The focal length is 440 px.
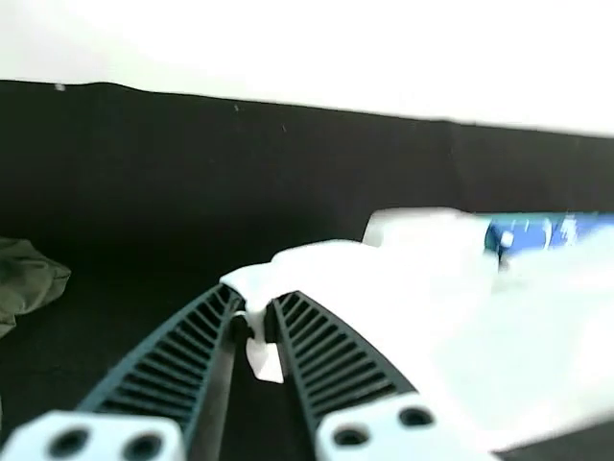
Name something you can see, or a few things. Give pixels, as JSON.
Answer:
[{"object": "grey-green crumpled garment", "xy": [24, 279]}]

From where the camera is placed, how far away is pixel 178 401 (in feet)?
0.272
